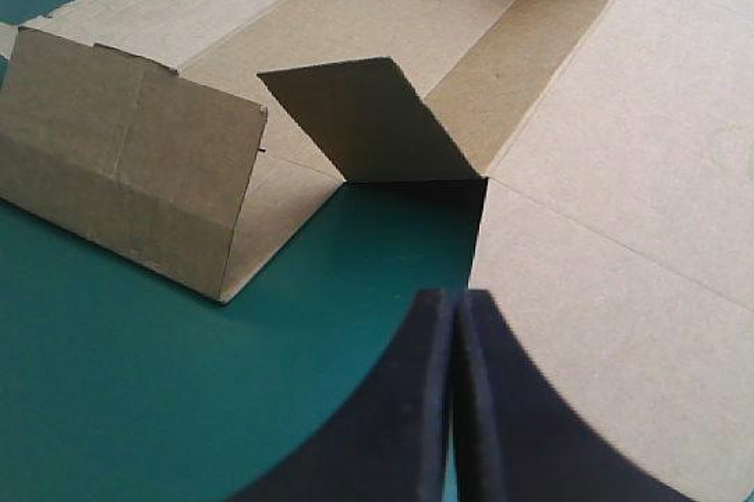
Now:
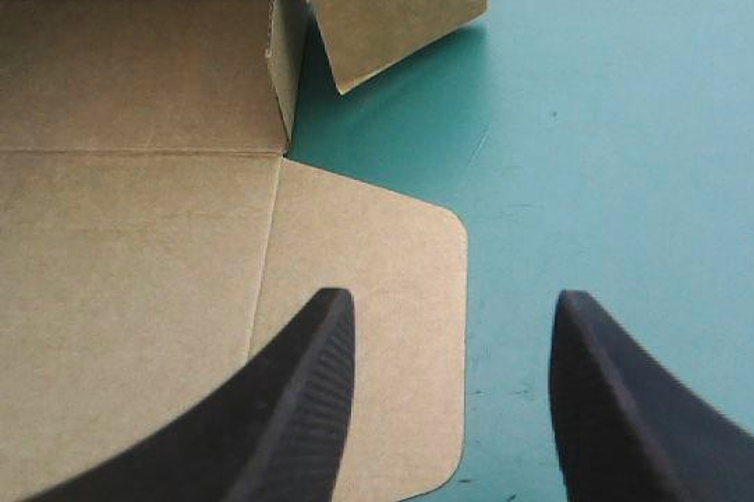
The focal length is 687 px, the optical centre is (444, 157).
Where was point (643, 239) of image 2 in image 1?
[741, 240]
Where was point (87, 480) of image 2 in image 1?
on the gripper
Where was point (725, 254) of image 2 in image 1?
out of view
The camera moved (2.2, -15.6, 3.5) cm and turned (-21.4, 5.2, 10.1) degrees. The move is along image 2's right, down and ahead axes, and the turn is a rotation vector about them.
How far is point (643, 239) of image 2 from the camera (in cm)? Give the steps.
Match in image 1: (741, 240)
Lens distortion: small
Corrected for the turn = (741, 240) rotated by (21.4, -5.2, -10.1) degrees = (666, -67)
Disparity in y = -67 − 239 = -306 px
Pixels from centre = -67 − 157 = -224 px
Depth = (focal length × move down − pixels from centre × move ahead) / disparity = (687 × (-15.6) − (-224) × 3.5) / (-306) = (-10717.2 − (-784)) / (-306) = -9933.2 / (-306) = 32.5 cm
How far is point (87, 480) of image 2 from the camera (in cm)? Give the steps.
Match in image 1: it moves with the camera, so can't triangulate
Depth ≈ 6.5 cm
